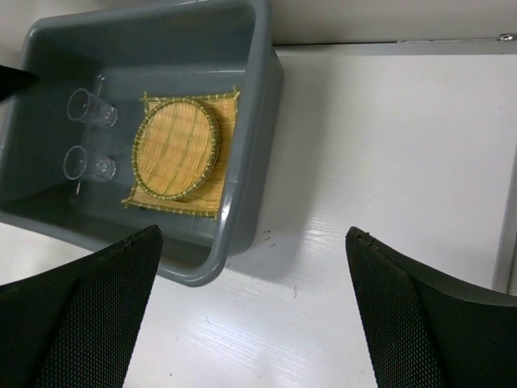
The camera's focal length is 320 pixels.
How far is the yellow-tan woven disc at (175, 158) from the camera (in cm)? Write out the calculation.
Real size ≈ 17.4 cm
Endpoints: (175, 99), (175, 198)
Apparent size = 198 - 99 = 99 px
Depth = focal length * real size / apparent size = 320 * 17.4 / 99 = 56.2 cm
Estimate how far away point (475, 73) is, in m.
0.404
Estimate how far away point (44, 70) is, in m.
0.602
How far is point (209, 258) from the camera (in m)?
0.363
